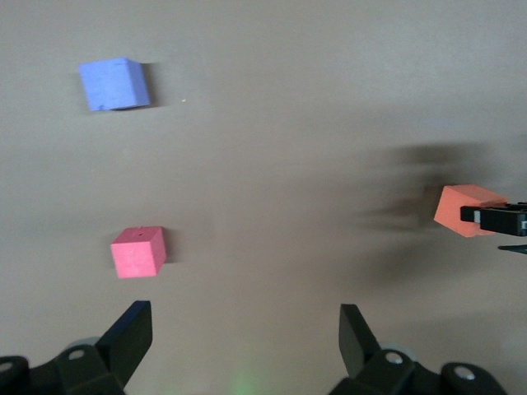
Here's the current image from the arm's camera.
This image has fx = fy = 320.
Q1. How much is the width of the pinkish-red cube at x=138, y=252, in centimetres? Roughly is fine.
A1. 8 cm

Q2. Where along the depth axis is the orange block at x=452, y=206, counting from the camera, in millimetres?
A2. 475 mm

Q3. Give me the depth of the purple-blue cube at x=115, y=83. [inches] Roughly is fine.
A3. 16 in

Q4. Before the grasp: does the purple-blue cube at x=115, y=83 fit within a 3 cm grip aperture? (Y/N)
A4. N

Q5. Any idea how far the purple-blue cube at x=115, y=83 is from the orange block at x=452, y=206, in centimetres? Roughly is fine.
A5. 50 cm

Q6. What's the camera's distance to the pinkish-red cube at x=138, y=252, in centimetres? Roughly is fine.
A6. 48 cm

